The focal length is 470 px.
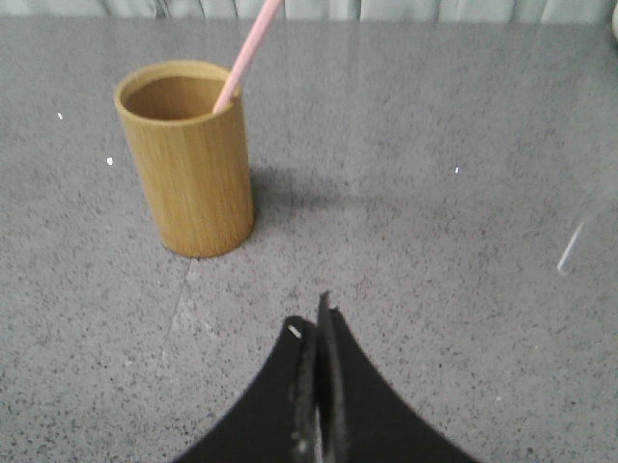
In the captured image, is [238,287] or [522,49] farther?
[522,49]

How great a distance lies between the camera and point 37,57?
24.54 inches

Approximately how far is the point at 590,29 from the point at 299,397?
762mm

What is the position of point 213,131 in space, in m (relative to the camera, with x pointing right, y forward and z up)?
(-0.059, 0.304, 0.057)

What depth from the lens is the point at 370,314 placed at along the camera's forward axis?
0.34 meters

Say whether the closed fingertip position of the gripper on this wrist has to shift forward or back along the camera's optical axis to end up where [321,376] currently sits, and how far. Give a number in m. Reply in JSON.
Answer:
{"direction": "back", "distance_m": 0.021}

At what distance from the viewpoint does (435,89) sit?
0.56m

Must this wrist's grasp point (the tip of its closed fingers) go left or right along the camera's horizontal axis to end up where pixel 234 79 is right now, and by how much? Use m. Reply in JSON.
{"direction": "left", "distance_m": 0.048}

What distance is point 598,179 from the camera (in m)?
0.44

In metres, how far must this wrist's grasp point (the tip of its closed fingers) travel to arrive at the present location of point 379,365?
0.22

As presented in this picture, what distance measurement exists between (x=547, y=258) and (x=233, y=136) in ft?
0.86

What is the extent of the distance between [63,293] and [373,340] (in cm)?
23.3

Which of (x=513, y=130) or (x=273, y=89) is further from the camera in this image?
(x=273, y=89)

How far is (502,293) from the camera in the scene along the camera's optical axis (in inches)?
14.04

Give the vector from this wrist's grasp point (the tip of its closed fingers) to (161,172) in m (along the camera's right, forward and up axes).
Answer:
(-0.099, 0.202, 0.064)

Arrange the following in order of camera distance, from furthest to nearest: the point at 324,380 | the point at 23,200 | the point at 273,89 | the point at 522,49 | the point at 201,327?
the point at 522,49 → the point at 273,89 → the point at 23,200 → the point at 201,327 → the point at 324,380

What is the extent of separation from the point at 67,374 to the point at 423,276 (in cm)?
26.1

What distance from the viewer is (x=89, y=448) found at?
285 mm

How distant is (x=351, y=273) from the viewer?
0.37 m

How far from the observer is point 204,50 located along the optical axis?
63.4cm

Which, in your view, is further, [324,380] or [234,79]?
[234,79]

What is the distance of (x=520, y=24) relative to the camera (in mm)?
674

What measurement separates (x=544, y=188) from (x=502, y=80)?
192 millimetres

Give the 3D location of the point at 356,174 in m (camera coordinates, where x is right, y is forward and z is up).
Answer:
(0.049, 0.455, 0.044)

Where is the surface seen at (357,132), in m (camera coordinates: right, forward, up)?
(0.055, 0.501, 0.092)

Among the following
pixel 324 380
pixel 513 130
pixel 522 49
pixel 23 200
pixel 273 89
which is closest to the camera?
pixel 324 380

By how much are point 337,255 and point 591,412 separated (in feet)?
0.65
